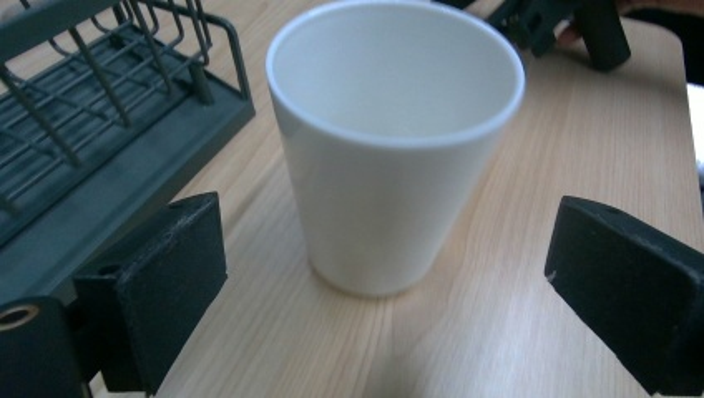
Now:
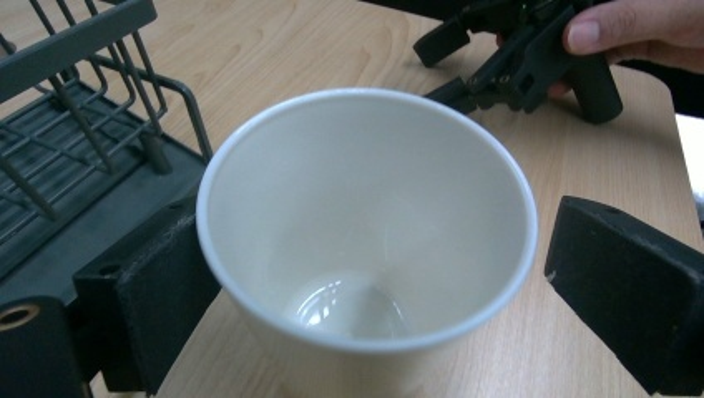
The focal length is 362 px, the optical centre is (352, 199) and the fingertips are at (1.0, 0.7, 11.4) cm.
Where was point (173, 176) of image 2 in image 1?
[215, 108]
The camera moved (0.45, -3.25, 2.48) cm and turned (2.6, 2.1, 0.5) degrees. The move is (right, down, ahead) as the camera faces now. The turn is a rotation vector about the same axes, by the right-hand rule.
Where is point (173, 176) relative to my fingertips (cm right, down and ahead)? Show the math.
Same point in image 1: (215, 108)
Lens distortion: small
Corrected for the turn = (215, 108) rotated by (-2.6, -2.1, -0.5) degrees = (200, 125)
Parallax in y = 125 - 176 = -51 px
Pixels from centre = 125 - 199 = -74 px
Depth = (focal length × move down - pixels from centre × move ahead) / parallax = (362 × (-3.25) - (-74) × 2.48) / (-51) = (-1176.5 - (-183.52)) / (-51) = -992.98 / (-51) = 19.5 cm
Right of the camera = (x - centre x) × depth / focal length = (173 - 352) × 19.5 / 362 = -9.6 cm
Down from the camera = (y - centre y) × depth / focal length = (176 - 199) × 19.5 / 362 = -1.2 cm
Offset = (right, down, depth) - fingertips = (-9.6, -1.2, 19.5) - (1.0, 0.7, 11.4) = (-10.6, -1.9, 8.1) cm
Would the fingertips close on that exact spot? no
